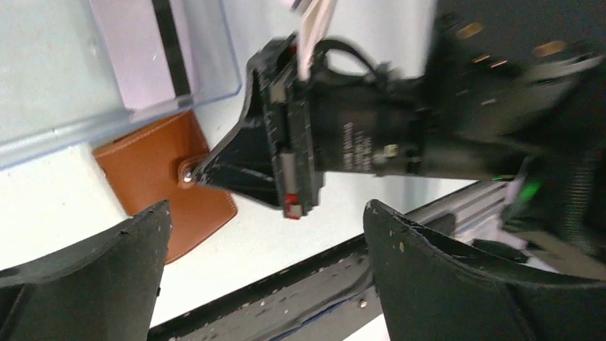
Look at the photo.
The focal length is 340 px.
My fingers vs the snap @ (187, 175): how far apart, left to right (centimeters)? 6.1 left
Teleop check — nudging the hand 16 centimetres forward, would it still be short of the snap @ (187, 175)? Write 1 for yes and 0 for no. 0
